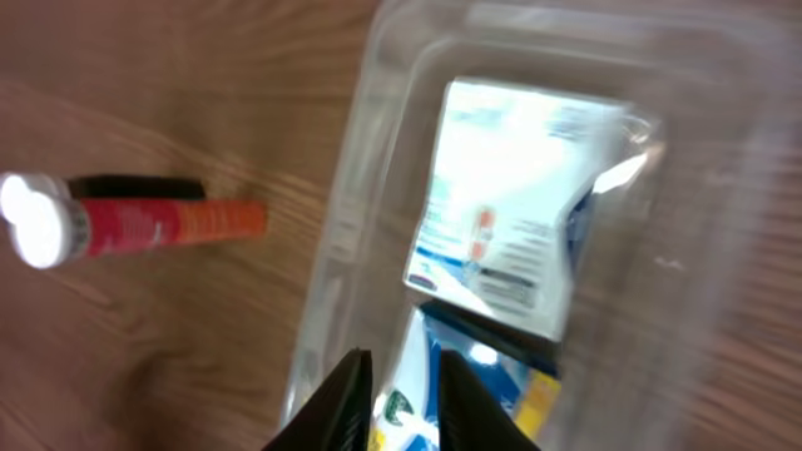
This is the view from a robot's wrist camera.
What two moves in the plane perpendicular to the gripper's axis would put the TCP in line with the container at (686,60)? It's 0.140m right and 0.062m up in the gripper's frame.
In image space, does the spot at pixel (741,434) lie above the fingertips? No.
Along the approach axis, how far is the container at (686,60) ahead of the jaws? Approximately 0.141m.
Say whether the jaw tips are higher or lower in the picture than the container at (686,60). In the picture, the jaw tips appear lower than the container at (686,60).
